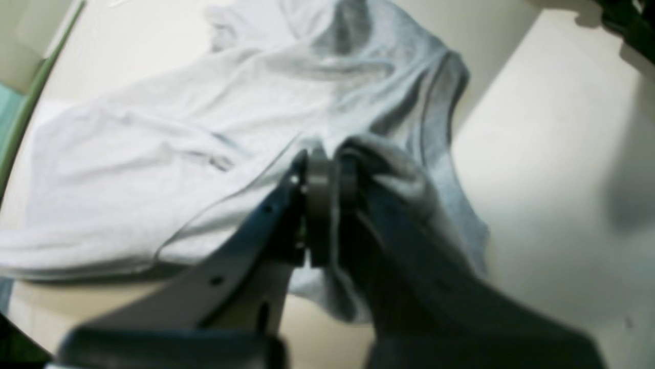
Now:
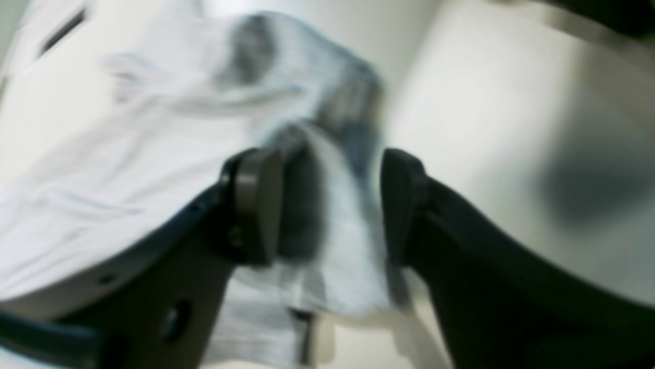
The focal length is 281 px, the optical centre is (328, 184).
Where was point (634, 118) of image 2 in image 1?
out of view
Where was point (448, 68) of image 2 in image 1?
[522, 73]
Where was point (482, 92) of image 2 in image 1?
[548, 98]
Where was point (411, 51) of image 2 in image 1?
[492, 52]
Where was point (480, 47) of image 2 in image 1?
[554, 61]
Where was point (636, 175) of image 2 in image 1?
out of view
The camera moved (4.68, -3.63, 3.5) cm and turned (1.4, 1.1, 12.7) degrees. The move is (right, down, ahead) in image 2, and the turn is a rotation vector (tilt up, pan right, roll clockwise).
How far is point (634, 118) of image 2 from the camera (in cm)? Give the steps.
Same point in image 1: out of view, so can't triangulate
Estimated depth ≈ 15.7 cm
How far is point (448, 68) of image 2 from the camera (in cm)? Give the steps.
Same point in image 1: (522, 73)
Lens distortion: small
Corrected for the turn = (522, 73) rotated by (-1.4, -1.1, -12.7) degrees = (485, 44)
Shift in x = 485 - 448 = 37 px
Pixels from centre = 485 - 328 = 157 px
Depth = (focal length * move right - pixels from centre * move ahead) / shift = (281 * 4.68 - 157 * 3.5) / 37 = (1315.08 - 549.5) / 37 = 765.58 / 37 = 20.7 cm
